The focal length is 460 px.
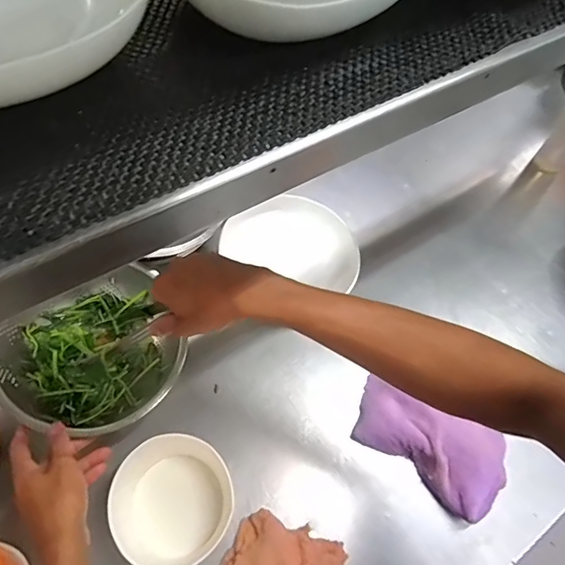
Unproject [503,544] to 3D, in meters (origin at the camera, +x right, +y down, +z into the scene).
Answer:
(0.278, 0.331, 0.615)

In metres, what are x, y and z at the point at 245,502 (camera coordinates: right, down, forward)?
(-0.049, 0.283, 0.607)

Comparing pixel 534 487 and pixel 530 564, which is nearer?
pixel 534 487

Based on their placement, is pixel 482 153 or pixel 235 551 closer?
pixel 235 551

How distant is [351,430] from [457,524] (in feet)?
0.555

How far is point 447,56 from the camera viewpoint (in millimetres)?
284

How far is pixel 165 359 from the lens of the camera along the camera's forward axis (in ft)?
2.005

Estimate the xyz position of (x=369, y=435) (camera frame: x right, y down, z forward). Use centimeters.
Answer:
(11.6, 20.5, 63.6)

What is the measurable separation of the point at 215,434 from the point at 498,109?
895mm

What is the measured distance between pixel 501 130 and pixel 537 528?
2.623ft

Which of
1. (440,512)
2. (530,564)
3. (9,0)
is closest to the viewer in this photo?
(9,0)

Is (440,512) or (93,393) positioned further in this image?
(440,512)

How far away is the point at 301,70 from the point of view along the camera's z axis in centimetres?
25.8

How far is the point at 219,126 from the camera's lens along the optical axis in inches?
9.18

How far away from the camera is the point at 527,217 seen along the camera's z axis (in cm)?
93.6

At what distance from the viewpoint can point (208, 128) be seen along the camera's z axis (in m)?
0.232

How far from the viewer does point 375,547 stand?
601mm

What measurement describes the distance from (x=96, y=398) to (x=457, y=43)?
0.518 meters

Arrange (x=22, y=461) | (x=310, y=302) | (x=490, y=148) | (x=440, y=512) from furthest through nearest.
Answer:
(x=490, y=148) > (x=440, y=512) > (x=22, y=461) > (x=310, y=302)

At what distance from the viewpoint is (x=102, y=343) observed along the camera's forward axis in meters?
0.629

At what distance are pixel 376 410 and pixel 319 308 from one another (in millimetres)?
301

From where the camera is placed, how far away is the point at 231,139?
0.230 metres

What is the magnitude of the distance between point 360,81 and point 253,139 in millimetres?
80
